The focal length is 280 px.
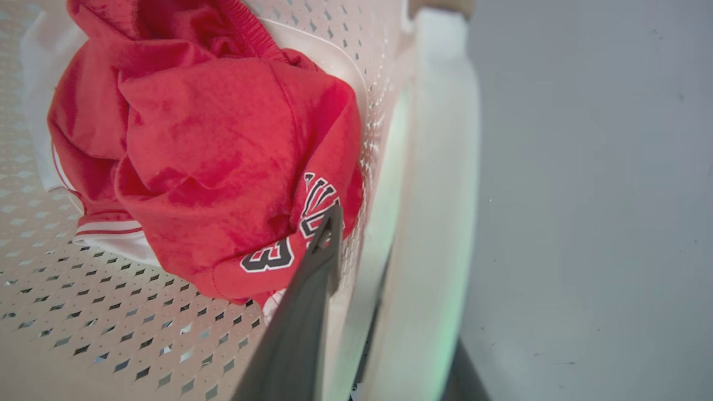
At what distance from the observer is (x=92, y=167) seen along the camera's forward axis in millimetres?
188

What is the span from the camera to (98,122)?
177mm

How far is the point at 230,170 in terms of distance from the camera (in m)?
0.158

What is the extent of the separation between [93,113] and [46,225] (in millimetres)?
91

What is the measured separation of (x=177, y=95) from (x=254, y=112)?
0.139ft

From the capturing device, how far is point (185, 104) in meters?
0.149

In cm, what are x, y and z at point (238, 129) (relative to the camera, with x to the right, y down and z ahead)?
(-6.5, -3.9, 15.5)

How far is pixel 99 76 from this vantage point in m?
0.167

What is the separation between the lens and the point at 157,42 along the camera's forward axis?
0.512 feet

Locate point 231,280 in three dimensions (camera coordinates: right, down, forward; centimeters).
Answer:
(-7.2, 4.9, 16.0)

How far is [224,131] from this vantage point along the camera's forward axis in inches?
6.06

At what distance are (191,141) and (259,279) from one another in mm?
86

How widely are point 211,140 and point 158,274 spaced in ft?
0.357

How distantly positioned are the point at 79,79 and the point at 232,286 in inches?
6.91

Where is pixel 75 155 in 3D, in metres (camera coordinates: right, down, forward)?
(-0.194, -0.029, 0.184)

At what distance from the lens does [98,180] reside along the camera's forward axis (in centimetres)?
19.0

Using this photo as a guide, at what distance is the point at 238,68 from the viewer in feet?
0.494
